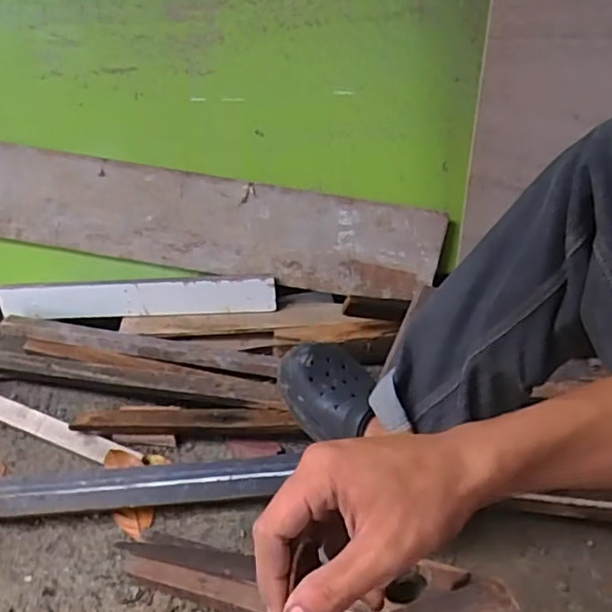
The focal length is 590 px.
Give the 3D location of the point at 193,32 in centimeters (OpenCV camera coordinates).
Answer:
(-19.4, -46.7, 99.7)

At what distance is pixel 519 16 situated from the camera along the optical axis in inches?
37.36

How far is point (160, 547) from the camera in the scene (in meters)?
0.747

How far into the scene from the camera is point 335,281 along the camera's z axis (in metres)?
1.049

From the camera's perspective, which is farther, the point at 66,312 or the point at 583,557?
the point at 66,312

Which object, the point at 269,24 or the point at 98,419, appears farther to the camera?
the point at 269,24

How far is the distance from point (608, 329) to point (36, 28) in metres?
0.973

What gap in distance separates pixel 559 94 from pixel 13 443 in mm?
1048

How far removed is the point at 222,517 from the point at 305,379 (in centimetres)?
23.0

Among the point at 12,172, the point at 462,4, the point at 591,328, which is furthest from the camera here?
the point at 462,4

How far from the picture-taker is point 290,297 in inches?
42.35

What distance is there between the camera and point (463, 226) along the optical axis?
100.0cm

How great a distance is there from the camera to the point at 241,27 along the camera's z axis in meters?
1.014

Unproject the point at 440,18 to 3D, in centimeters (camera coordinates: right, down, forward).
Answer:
(24.0, -52.2, 109.6)

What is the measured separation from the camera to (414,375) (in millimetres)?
687

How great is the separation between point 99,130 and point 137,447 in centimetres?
57.6

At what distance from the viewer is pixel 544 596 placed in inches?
29.83

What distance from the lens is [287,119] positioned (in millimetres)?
1077

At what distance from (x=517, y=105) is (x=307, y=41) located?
0.373 m

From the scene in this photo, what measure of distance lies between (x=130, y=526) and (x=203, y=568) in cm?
14.7

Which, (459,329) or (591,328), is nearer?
(591,328)

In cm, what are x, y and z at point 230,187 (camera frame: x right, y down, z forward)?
(-13.5, -20.9, 103.0)

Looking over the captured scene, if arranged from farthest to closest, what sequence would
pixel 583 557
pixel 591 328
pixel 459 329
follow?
pixel 583 557 → pixel 459 329 → pixel 591 328
